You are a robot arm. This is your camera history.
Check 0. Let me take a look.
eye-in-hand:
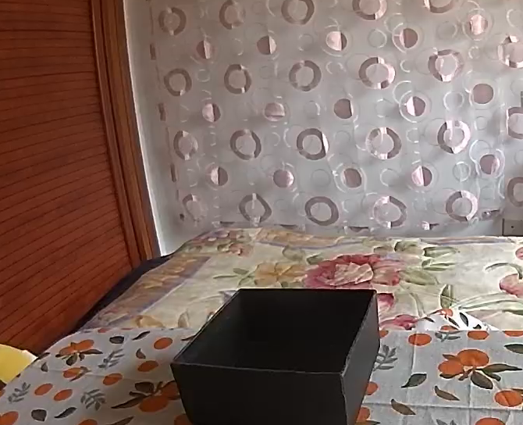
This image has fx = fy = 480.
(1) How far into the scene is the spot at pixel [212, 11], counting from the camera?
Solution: 2.19 m
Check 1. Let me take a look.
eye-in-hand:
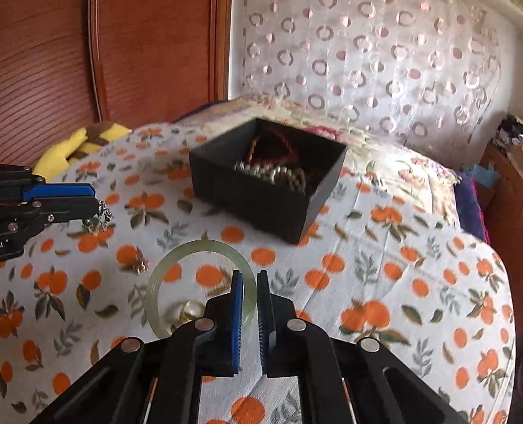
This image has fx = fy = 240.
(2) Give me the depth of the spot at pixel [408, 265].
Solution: 0.20 m
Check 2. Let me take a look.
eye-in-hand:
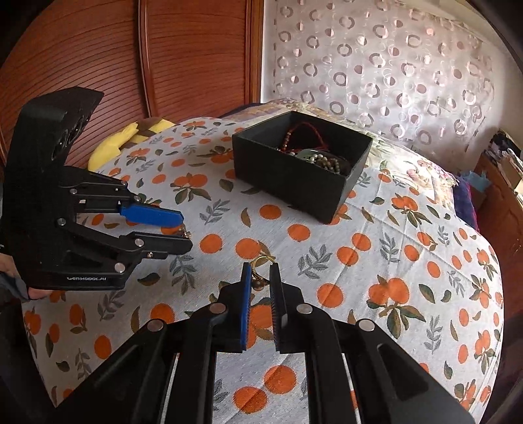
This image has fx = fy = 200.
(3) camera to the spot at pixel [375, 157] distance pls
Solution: 0.84 m
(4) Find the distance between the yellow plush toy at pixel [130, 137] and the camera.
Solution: 0.47 m
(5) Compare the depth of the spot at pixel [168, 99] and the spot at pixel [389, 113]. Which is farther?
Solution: The spot at pixel [389, 113]
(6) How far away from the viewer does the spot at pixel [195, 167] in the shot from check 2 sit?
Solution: 0.25 m
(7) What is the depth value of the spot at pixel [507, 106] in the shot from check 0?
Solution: 1.87 m
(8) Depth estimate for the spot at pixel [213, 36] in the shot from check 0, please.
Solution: 2.22 m
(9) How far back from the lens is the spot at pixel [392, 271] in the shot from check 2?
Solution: 0.15 m
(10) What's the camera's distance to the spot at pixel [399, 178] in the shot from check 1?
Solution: 0.86 m
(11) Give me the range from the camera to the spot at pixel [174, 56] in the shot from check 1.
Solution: 0.88 m
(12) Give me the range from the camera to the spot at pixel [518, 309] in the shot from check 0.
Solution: 0.91 m
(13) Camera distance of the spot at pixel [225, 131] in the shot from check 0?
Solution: 2.32 m
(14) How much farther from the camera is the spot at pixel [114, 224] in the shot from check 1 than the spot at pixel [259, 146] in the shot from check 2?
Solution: 0.03 m
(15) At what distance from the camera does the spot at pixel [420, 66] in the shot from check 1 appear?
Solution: 1.25 m
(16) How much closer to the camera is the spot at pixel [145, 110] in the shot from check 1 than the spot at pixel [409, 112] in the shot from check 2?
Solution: 0.37 m
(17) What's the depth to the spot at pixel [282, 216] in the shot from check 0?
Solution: 2.34 m
